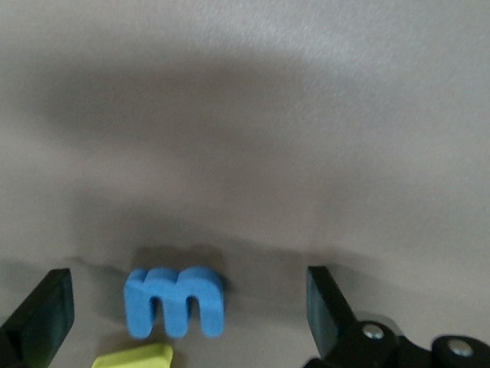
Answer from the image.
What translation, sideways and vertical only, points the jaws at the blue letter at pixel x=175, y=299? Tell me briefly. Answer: Slide 5 mm left and 1 mm down.
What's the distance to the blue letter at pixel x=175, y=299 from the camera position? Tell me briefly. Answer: Its depth is about 145 mm.
